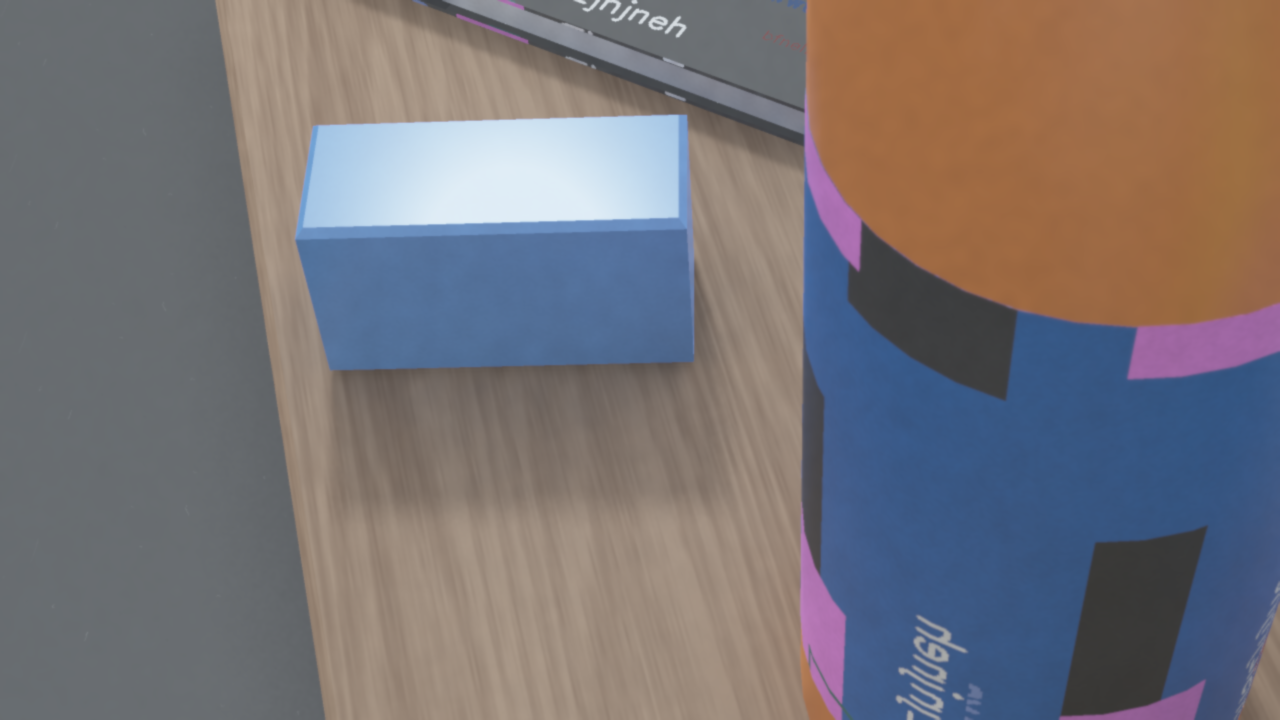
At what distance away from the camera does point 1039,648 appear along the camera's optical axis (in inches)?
10.01

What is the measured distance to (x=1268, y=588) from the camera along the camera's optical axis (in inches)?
10.28

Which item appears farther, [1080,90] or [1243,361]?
[1243,361]

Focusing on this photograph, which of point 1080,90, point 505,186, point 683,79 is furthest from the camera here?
point 683,79

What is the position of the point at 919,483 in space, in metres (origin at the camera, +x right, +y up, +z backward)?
(0.032, -0.014, -0.240)

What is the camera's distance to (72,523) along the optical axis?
1166 millimetres

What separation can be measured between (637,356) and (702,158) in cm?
5.2

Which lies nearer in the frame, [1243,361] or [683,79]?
[1243,361]

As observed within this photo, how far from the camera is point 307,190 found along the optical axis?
343mm

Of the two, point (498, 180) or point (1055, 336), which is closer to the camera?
point (1055, 336)

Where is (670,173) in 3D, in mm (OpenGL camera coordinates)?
(5, 30, -341)

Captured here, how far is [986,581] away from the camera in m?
0.25

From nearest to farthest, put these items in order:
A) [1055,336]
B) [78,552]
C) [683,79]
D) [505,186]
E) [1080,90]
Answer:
[1080,90] < [1055,336] < [505,186] < [683,79] < [78,552]

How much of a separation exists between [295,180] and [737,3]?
0.09 meters

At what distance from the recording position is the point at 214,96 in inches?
54.30

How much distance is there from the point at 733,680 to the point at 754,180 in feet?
0.35

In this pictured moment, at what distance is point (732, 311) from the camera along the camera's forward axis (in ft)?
1.21

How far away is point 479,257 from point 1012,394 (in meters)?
0.14

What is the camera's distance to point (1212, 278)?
0.20m

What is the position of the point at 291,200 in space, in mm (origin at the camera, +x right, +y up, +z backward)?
(-65, 30, -392)

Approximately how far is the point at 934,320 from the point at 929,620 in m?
0.06

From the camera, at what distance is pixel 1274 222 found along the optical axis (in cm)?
19.7

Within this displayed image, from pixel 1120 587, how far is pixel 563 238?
0.409 ft
